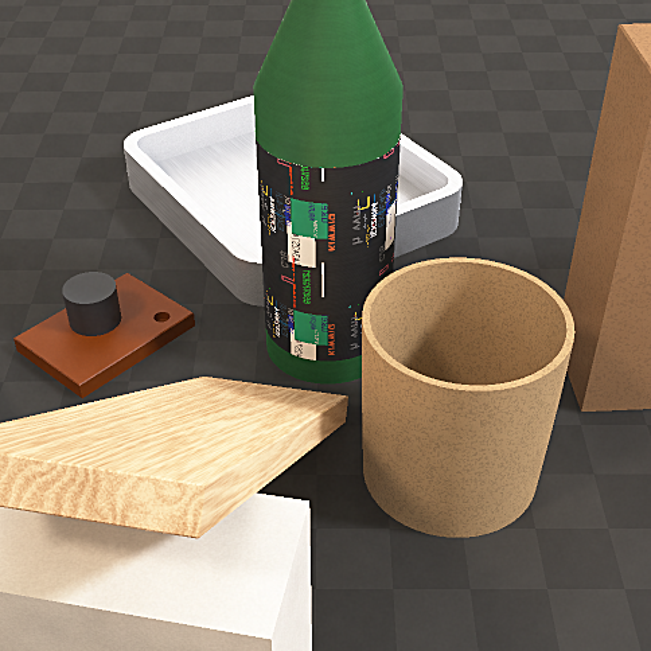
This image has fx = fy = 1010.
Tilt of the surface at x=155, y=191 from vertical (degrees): 1 degree
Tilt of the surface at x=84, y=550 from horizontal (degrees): 0 degrees
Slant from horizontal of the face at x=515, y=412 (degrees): 89 degrees
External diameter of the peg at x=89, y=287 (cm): 2.7 centimetres
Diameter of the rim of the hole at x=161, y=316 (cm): 0.8 centimetres
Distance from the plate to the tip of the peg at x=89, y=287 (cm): 2.1 centimetres
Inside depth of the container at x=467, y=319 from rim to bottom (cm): 7.8 centimetres
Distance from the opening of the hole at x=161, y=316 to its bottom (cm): 0.4 centimetres
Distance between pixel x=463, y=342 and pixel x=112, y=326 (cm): 18.0 centimetres
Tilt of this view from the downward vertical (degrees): 51 degrees
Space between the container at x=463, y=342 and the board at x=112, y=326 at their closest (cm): 12.1 centimetres
